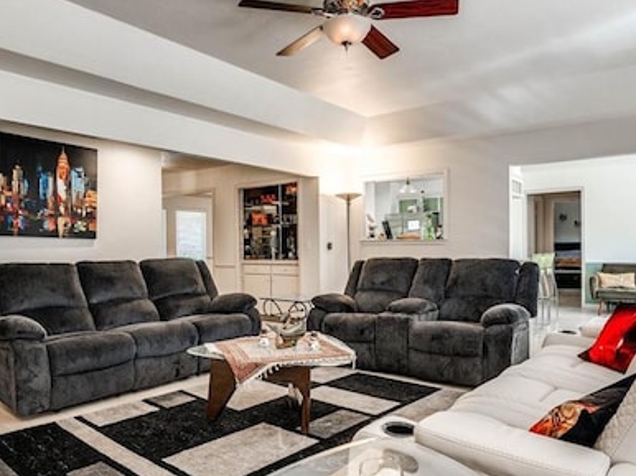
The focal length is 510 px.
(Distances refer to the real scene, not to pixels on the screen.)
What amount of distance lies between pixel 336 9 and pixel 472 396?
2.18 meters

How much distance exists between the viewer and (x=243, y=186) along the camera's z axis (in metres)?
7.92

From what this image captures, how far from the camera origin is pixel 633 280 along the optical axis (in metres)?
8.12

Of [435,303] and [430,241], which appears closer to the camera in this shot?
[435,303]

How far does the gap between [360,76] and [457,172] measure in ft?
7.02

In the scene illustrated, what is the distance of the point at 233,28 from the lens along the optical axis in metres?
3.78

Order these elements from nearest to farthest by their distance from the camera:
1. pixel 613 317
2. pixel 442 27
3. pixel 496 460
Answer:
pixel 496 460 → pixel 613 317 → pixel 442 27

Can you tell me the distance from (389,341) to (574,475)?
10.3 ft

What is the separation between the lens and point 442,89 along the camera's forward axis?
522 cm

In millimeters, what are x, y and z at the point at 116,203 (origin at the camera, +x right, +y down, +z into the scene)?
(-2274, -383, 5721)

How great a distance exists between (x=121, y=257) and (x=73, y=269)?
1.52 meters

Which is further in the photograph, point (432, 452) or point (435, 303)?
point (435, 303)

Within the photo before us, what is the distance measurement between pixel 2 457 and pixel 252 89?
368 cm

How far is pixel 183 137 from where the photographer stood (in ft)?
17.3

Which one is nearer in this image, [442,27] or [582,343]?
[582,343]

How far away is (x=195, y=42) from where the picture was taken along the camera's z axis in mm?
4015

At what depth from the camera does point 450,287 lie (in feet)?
15.7

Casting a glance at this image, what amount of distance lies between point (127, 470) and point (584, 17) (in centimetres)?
408

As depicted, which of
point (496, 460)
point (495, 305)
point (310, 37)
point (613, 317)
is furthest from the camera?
point (495, 305)

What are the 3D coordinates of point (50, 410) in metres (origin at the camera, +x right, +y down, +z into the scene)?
(-1.81, 1.17, 3.36)

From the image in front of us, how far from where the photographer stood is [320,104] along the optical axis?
585 cm

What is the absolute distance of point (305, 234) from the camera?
23.7 ft

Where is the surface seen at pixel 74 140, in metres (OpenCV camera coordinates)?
(-2.55, -1.01, 5.34)
